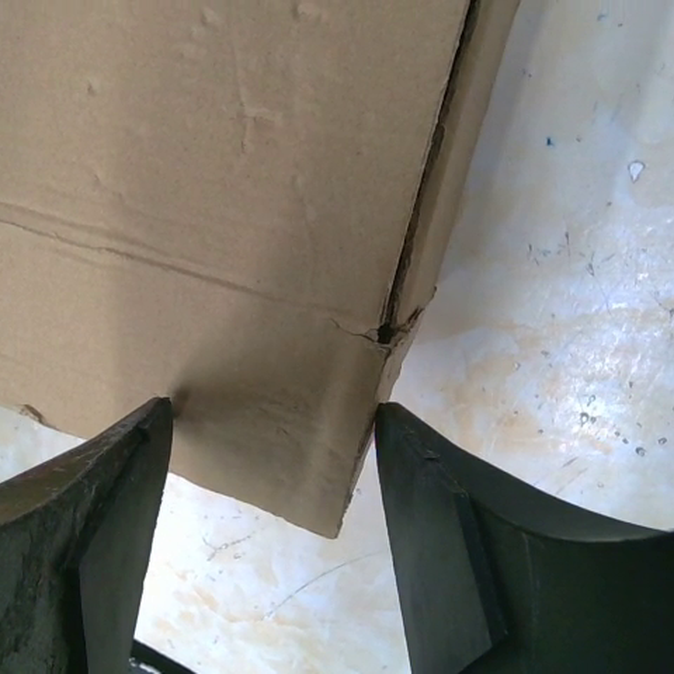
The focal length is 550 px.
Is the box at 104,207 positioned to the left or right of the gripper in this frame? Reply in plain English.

Compared with the jaws, the box at 104,207 is off to the left.

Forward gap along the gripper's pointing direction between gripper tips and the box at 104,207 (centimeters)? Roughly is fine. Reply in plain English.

The fingertips would draw even with the box at 104,207 after a forward move of 4cm.

